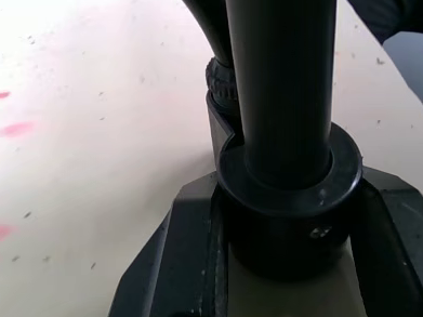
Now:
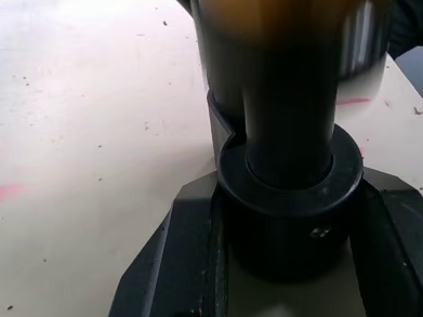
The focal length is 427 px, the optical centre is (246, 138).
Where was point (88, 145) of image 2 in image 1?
[89, 92]
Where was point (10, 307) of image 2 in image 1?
[29, 215]
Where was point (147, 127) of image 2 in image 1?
[141, 77]
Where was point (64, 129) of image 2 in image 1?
[68, 79]
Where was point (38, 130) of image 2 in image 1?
[45, 80]
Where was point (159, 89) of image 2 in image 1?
[151, 46]
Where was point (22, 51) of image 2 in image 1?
[25, 14]
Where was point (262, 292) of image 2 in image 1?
on the gripper
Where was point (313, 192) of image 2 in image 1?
on the gripper
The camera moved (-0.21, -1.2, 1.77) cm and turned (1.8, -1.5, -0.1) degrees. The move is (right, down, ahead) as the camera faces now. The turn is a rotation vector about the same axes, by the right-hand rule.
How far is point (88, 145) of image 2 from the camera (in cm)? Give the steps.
In image 1: (89, 92)
Lens distortion: small
With the camera's turn undone = (89, 92) rotated by (-1.8, 1.5, 0.1) degrees = (102, 106)
Shift in y = 106 - 145 = -39 px
Pixels from centre = 106 - 138 = -32 px
Depth = (focal length * move down - pixels from centre * move ahead) / shift = (427 * (-1.2) - (-32) * 1.77) / (-39) = (-512.4 - (-56.64)) / (-39) = -455.76 / (-39) = 11.7 cm
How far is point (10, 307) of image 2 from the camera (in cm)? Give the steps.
In image 1: (29, 215)
Lens distortion: small
With the camera's turn undone = (29, 215) rotated by (-1.8, 1.5, 0.1) degrees = (41, 227)
Shift in y = 227 - 307 = -80 px
Pixels from centre = 227 - 138 = 89 px
Depth = (focal length * move down - pixels from centre * move ahead) / shift = (427 * (-1.2) - 89 * 1.77) / (-80) = (-512.4 - 157.53) / (-80) = -669.93 / (-80) = 8.4 cm
